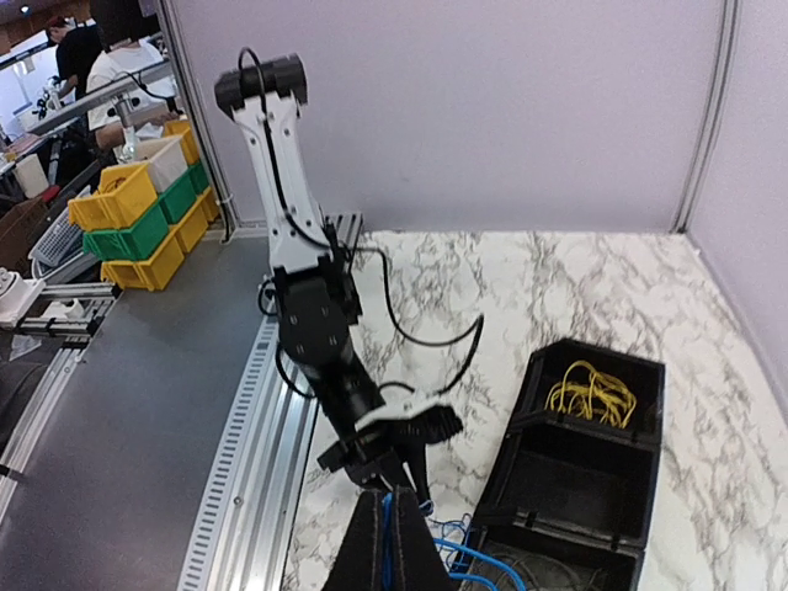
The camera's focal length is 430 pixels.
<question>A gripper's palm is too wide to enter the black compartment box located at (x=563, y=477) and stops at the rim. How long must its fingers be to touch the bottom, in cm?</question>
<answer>roughly 7.7 centimetres</answer>
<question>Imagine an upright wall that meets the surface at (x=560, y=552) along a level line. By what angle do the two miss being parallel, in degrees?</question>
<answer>roughly 3°</answer>
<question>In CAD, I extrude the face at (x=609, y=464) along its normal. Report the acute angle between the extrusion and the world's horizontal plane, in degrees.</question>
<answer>roughly 1°</answer>
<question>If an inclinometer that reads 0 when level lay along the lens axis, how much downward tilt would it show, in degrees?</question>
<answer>roughly 43°</answer>
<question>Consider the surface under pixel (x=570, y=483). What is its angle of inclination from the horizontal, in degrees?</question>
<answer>roughly 0°</answer>
